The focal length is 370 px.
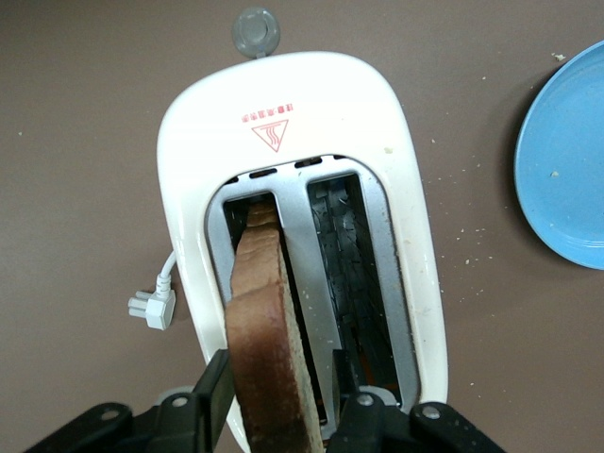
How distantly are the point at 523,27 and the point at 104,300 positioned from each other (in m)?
0.450

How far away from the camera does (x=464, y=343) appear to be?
0.359 metres

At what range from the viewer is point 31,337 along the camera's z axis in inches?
13.83

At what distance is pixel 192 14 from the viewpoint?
307 mm

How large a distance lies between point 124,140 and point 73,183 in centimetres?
6.2

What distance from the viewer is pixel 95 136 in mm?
321

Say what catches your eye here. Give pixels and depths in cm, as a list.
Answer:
- brown wholegrain bread slice [269, 350]: 11.5 cm

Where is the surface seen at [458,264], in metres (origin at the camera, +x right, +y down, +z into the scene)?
(0.145, 0.032, 0.345)

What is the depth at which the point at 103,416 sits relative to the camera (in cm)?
10.5

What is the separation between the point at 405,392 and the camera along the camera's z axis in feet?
0.630

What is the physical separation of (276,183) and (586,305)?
1.155 feet

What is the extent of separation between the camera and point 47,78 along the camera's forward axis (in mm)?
313

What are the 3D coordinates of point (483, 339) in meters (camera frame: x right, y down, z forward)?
(0.176, 0.107, 0.358)

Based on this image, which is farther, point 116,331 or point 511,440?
point 511,440

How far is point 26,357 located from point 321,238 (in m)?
0.348

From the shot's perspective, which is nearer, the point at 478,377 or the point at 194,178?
the point at 194,178

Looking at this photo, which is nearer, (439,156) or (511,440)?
(439,156)

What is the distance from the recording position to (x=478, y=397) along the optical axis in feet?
1.210
